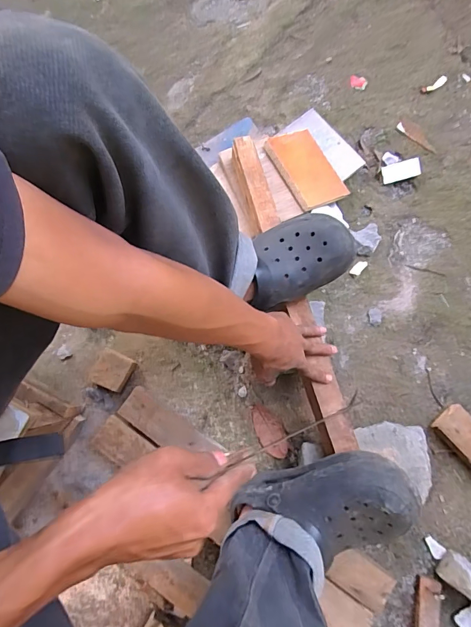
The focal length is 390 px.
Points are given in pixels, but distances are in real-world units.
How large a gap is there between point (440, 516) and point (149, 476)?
61.1 cm

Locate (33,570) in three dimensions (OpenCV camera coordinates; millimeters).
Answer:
(-132, 164, 258)

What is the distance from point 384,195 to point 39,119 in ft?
2.496

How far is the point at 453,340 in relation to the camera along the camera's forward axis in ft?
2.512

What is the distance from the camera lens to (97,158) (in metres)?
0.230

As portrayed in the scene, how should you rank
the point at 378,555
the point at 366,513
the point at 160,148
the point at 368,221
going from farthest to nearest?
the point at 368,221, the point at 378,555, the point at 366,513, the point at 160,148

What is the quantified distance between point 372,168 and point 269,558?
73.2cm

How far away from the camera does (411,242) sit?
80.9cm

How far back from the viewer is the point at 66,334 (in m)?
0.754

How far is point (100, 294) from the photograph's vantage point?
261mm

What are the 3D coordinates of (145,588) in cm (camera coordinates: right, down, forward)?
(-15.5, 45.4, 68.6)

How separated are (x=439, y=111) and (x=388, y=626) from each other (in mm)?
974

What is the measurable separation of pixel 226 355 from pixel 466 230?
54.2cm

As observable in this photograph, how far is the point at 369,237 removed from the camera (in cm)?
78.3

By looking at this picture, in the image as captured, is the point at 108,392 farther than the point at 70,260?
Yes

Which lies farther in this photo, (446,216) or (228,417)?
(446,216)

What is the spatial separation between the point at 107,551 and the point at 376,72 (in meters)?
1.017

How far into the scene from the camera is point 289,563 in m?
0.510

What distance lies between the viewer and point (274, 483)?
60.9 centimetres

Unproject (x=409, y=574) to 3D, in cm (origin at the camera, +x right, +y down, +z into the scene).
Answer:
(27.4, 41.3, 69.2)

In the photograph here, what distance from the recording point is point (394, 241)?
80.8 cm

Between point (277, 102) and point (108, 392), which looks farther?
point (277, 102)

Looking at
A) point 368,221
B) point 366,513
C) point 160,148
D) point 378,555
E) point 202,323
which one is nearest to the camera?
point 160,148
